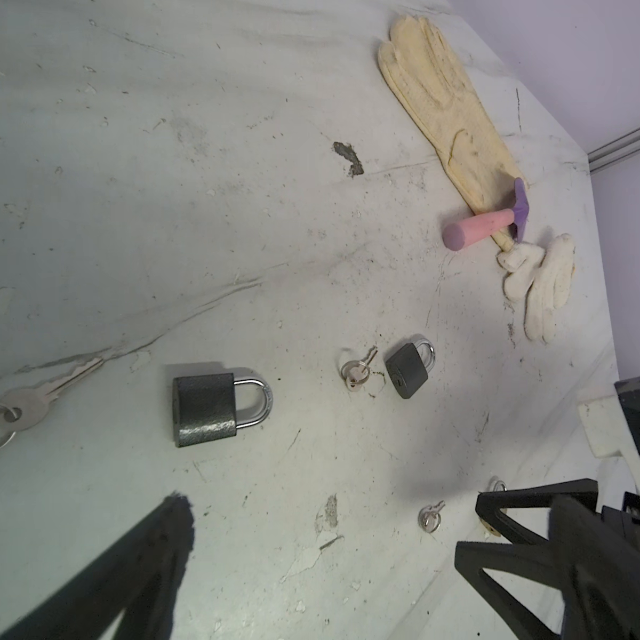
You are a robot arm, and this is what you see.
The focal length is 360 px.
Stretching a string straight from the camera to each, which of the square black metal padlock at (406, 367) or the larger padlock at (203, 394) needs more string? The square black metal padlock.
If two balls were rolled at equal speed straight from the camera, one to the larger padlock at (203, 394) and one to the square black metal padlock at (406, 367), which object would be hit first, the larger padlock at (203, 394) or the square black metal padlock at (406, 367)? The larger padlock.
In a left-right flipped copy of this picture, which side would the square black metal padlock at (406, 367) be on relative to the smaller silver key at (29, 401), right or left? Left.
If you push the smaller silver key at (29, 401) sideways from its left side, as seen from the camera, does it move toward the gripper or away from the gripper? Toward the gripper.
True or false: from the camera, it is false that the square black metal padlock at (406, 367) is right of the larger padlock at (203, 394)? False.
